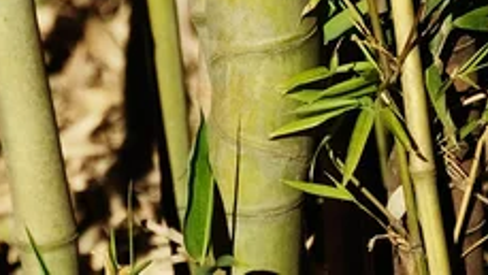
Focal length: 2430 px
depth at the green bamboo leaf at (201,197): 2.2 m
